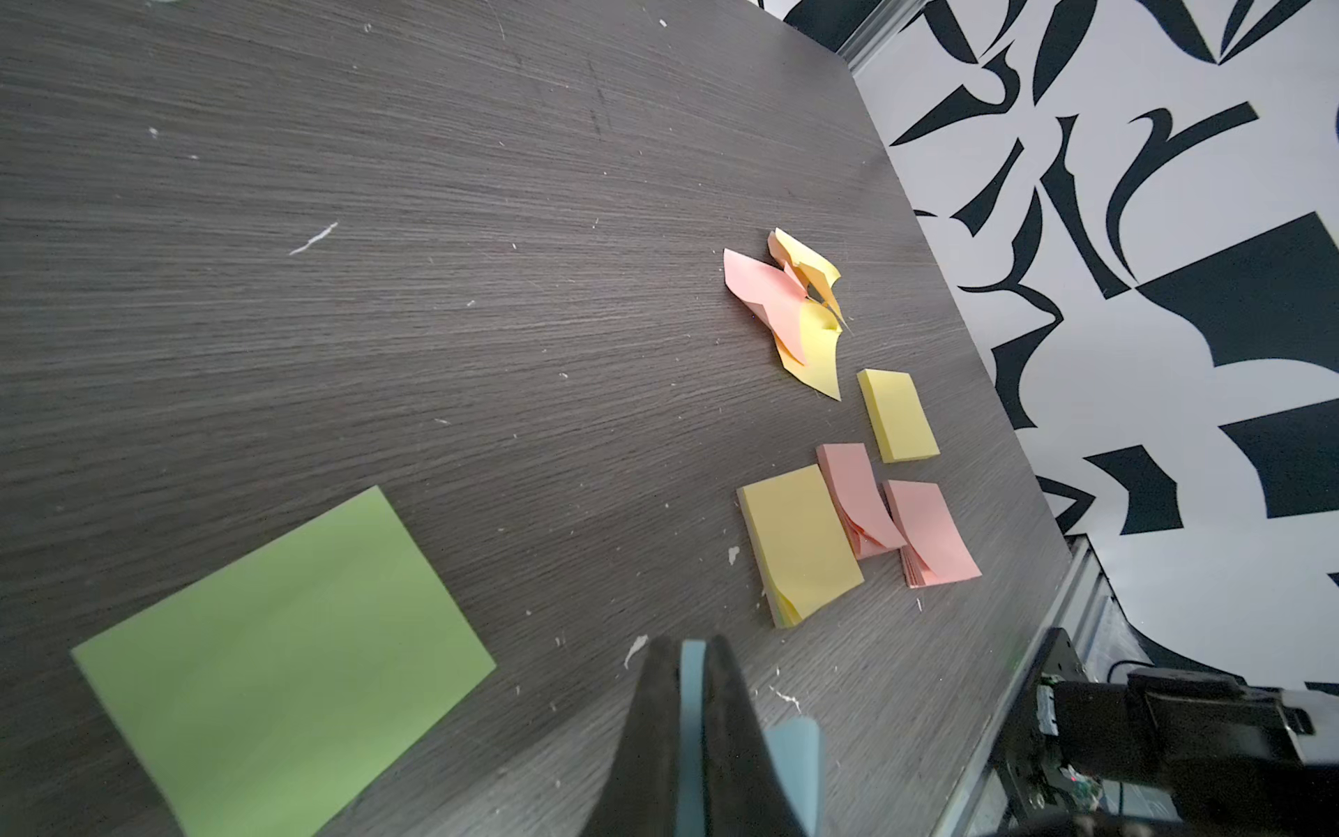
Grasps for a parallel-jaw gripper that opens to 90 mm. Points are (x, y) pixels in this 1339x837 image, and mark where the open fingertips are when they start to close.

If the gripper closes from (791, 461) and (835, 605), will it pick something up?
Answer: Yes

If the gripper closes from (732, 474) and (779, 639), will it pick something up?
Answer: No

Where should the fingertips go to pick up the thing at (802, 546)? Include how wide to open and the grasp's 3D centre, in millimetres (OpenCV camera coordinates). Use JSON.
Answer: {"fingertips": [[803, 457], [852, 598]], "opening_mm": 90, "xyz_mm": [97, 77, 314]}

